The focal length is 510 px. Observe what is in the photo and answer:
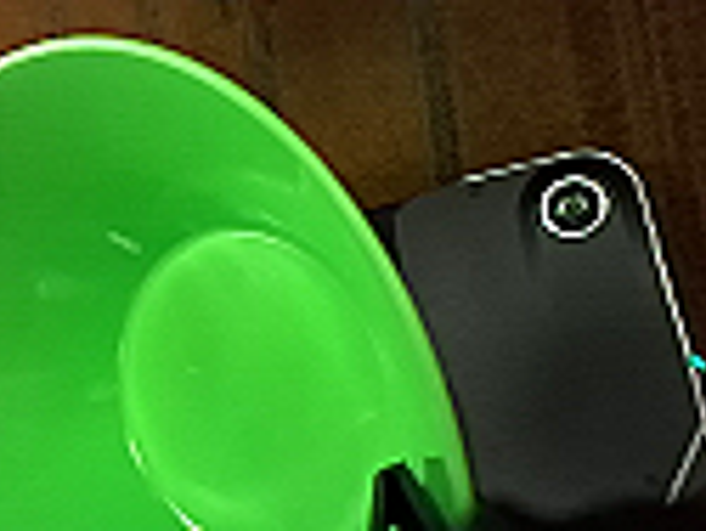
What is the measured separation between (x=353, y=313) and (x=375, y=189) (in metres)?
0.70

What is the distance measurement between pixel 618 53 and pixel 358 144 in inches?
15.54

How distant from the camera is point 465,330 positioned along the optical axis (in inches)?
18.91

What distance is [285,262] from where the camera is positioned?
0.17 meters

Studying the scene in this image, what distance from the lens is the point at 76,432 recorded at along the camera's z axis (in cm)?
18.7

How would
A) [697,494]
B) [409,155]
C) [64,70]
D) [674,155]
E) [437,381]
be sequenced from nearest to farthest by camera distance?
[437,381] < [64,70] < [697,494] < [674,155] < [409,155]

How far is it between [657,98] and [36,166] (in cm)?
72.8

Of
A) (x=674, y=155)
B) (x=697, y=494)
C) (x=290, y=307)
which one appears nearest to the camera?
(x=290, y=307)

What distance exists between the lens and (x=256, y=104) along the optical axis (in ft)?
0.40

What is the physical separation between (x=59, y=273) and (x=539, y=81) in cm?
71.0

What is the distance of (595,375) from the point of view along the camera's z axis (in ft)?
1.40

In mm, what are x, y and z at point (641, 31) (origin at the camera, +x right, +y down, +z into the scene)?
(378, -309, 672)

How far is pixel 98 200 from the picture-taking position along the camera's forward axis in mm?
177

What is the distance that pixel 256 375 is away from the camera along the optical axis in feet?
0.57

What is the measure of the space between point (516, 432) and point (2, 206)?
42.4 cm

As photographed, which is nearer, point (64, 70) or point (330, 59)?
point (64, 70)

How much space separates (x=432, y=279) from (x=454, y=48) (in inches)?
18.02

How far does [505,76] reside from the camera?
750 millimetres

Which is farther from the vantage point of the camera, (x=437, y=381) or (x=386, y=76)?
(x=386, y=76)

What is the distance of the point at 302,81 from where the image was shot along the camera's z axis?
2.998 feet

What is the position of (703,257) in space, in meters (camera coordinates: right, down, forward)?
(0.436, -0.011, 0.639)

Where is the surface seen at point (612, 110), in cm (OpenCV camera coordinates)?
(34.8, -20.9, 68.6)

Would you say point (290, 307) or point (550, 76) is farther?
point (550, 76)
